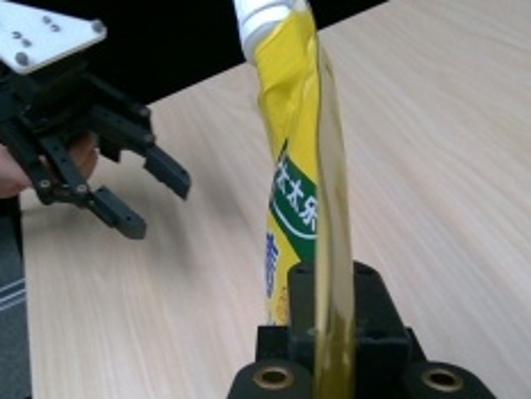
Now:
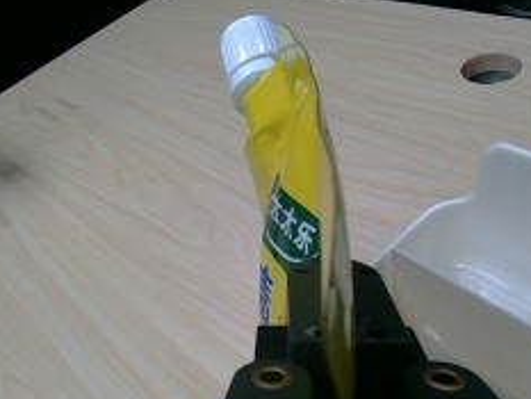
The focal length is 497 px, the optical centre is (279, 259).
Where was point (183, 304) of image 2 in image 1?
out of view
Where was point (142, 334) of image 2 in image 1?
out of view
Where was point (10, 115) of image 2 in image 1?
[236, 109]
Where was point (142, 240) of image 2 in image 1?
out of view
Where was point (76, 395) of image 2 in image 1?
out of view
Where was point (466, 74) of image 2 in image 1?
out of view
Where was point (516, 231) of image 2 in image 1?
out of view
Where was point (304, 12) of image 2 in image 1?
out of view
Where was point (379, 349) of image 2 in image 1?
on the gripper
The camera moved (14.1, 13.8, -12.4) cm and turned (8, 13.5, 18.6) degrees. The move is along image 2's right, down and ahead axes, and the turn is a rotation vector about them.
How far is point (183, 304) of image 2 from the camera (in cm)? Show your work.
Same point in image 1: out of view, so can't triangulate
Estimated depth ~ 34.6 cm
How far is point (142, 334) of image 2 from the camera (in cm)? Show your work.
Same point in image 1: out of view, so can't triangulate
Estimated depth ~ 33.9 cm
